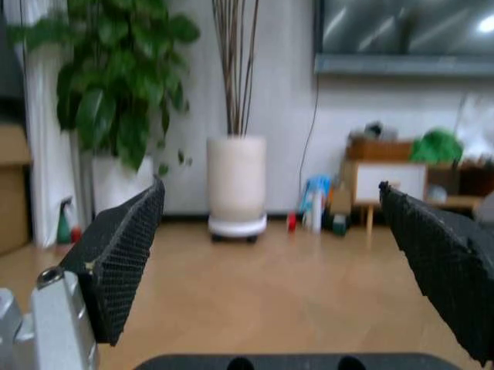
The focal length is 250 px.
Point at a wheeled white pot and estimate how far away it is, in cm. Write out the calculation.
Position in the image: (235, 158)
Opposite edges: (208, 188), (265, 188)
Size in the image = 265 - 208 = 57 px
Physical size ≈ 36.5 cm
Distance from the camera = focal length × physical size / size in the image = 250 × 36.5 / 57 = 160.1 cm
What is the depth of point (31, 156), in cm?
153.0
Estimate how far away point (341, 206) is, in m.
1.80
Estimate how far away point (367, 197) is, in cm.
177.6
